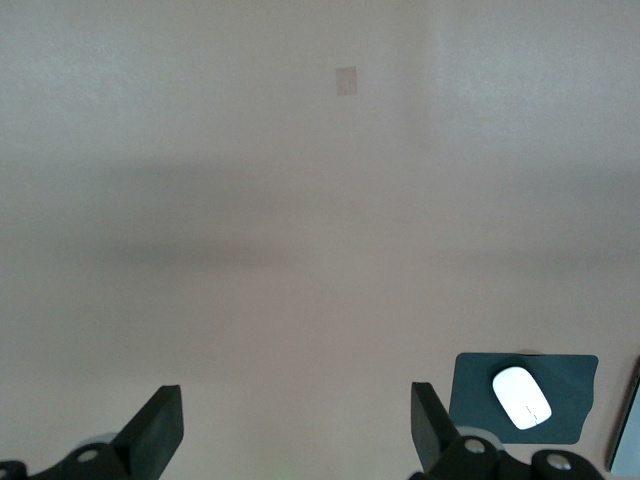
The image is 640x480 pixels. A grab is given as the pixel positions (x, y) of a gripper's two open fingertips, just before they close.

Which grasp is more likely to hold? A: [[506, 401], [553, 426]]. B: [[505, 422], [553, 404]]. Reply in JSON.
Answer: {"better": "B", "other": "finger_hits_object"}

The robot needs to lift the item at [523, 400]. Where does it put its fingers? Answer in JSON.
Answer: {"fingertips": [[494, 406], [543, 382]]}

